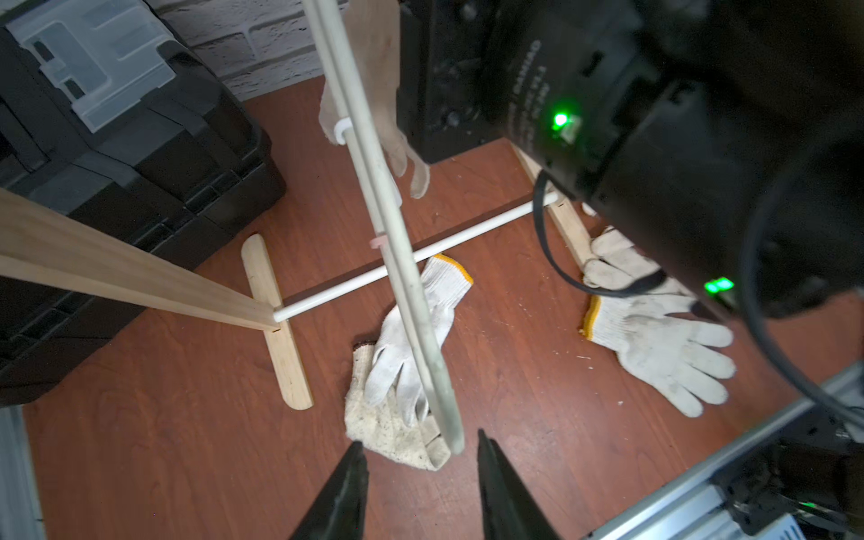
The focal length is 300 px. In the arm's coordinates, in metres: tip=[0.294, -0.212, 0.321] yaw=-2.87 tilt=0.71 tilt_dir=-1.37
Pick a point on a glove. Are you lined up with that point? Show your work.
Glove: pixel (445, 278)
Spot straight below the gripper: (411, 381)
Gap right in the picture ≈ 0.044 m
Gap up in the picture ≈ 0.125 m
Picture right, in the arm's axes = (cos(yaw), sin(yaw)) = (cos(-2.87), sin(-2.87)) = (-0.963, -0.268)
Picture up, in the arm's axes = (-sin(yaw), cos(yaw)) = (0.268, -0.963)
Move = gap right * picture right + gap up * picture up = 0.044 * (-0.963, -0.268) + 0.125 * (0.268, -0.963) = (-0.009, -0.132) m
Goal = tip + move = (0.294, -0.212) + (-0.009, -0.132) = (0.285, -0.344) m
Distance to move = sqrt((-0.009)^2 + (-0.132)^2) = 0.132 m
Lined up (within 0.02 m)? 0.132 >= 0.02, so no
